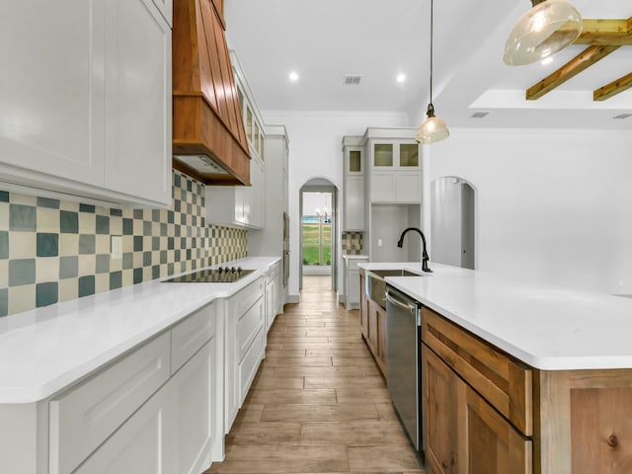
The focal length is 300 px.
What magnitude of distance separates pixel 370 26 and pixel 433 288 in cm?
300

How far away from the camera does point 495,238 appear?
5348 millimetres

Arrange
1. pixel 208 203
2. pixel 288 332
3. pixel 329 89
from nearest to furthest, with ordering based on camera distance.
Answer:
pixel 208 203 < pixel 288 332 < pixel 329 89

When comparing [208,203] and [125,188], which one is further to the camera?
[208,203]

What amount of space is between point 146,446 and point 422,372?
120 cm

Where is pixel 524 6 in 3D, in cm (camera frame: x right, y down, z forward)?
(177, -195, 252)

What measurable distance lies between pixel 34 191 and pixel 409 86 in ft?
15.4

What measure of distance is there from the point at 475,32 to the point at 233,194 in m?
2.98

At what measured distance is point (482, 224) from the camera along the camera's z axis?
17.6 feet

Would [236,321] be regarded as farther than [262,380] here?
No

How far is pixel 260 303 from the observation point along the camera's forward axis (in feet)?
8.55

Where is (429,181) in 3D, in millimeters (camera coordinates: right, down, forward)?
(1957, -966, 5164)

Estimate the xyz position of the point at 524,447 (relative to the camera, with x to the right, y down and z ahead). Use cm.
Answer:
(54, 54, 76)

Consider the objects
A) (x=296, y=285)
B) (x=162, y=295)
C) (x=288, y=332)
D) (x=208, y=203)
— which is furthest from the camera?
(x=296, y=285)

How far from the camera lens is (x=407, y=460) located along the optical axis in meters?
1.62

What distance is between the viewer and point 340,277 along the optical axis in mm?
5684

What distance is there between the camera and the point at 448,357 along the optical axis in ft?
3.92

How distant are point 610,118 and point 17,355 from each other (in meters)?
7.42

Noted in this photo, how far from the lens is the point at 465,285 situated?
1710mm

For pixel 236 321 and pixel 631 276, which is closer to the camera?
pixel 236 321

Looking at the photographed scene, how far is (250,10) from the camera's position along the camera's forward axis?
9.80 ft

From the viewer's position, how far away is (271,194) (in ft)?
14.8

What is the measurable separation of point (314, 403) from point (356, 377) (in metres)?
0.54
